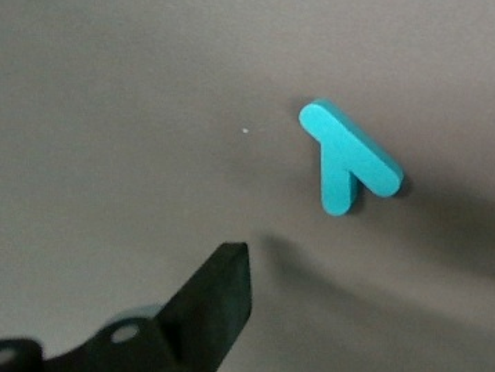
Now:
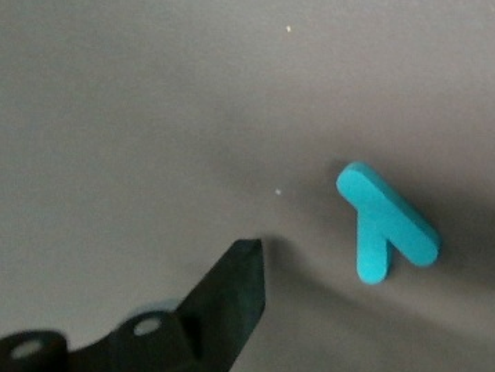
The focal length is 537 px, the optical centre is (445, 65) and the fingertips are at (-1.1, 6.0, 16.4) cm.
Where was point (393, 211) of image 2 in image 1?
[357, 144]
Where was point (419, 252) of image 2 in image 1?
[382, 183]
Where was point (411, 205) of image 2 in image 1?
[377, 143]
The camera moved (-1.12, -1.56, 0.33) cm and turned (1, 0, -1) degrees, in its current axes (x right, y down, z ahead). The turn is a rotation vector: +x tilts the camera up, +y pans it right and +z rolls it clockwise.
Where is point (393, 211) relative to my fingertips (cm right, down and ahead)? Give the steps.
Same point in image 1: (357, 144)
Lens distortion: small
With the camera's turn undone = (357, 144) rotated by (-1, 0, 1) degrees = (355, 152)
Shift in y = 152 - 211 = -59 px
Pixels from centre = 152 - 65 = 87 px
Depth = (focal length × move down - pixels from centre × move ahead) / shift = (537 × (-1.56) - 87 × 0.33) / (-59) = (-837.72 - 28.71) / (-59) = -866.43 / (-59) = 14.7 cm
Right of the camera = (x - centre x) × depth / focal length = (393 - 445) × 14.7 / 537 = -1.4 cm
Down from the camera = (y - centre y) × depth / focal length = (211 - 65) × 14.7 / 537 = 4.0 cm
From the fingertips = (right, down, depth) - fingertips = (-1.4, 4.0, 14.7) - (-1.1, 6.0, 16.4) = (-0.3, -2.0, -1.7) cm
If I closed now, would that point be between the fingertips? no
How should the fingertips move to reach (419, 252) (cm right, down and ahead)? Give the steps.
Same point in image 1: (382, 183)
Lens distortion: small
With the camera's turn undone = (382, 183) rotated by (-1, 0, 1) degrees = (380, 192)
Shift in y = 192 - 252 = -60 px
Pixels from centre = 192 - 65 = 127 px
Depth = (focal length × move down - pixels from centre × move ahead) / shift = (537 × (-1.56) - 127 × 0.33) / (-60) = (-837.72 - 41.91) / (-60) = -879.63 / (-60) = 14.7 cm
Right of the camera = (x - centre x) × depth / focal length = (419 - 445) × 14.7 / 537 = -0.7 cm
Down from the camera = (y - centre y) × depth / focal length = (252 - 65) × 14.7 / 537 = 5.1 cm
From the fingertips = (right, down, depth) - fingertips = (-0.7, 5.1, 14.7) - (-1.1, 6.0, 16.4) = (0.4, -0.9, -1.7) cm
If I closed now, would that point be between the fingertips? maybe
